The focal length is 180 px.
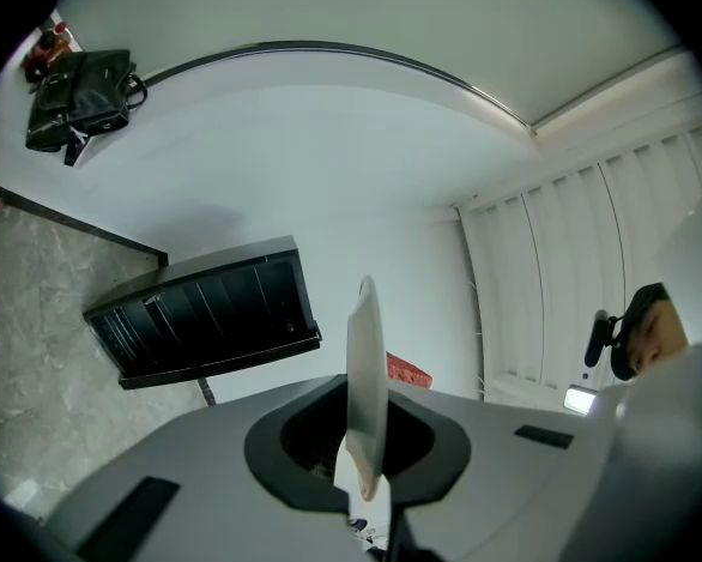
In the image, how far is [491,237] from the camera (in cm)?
153.5

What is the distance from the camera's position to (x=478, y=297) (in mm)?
1645

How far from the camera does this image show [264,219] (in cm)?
107.9

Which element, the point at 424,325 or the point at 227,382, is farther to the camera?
the point at 424,325

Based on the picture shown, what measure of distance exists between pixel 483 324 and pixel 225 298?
220.8 centimetres

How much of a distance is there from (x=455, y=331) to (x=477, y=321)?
0.352 m

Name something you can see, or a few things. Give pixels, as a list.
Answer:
- plate (367, 358)
- fridge (211, 313)
- watermelon (407, 368)

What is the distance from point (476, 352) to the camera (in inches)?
68.49

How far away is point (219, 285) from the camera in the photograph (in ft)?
2.403

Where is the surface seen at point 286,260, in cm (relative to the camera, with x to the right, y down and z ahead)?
(-21.3, -6.8, 58.0)

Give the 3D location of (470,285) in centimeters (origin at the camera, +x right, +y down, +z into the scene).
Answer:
(127.5, 5.0, 172.9)

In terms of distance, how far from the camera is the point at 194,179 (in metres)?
0.518

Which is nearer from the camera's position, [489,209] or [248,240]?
[248,240]

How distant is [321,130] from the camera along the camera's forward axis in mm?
520

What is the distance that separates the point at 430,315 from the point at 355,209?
114.9 centimetres

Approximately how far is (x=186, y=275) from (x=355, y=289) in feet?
3.603

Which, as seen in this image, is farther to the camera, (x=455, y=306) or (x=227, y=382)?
(x=455, y=306)

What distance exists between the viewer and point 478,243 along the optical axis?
1.596 metres
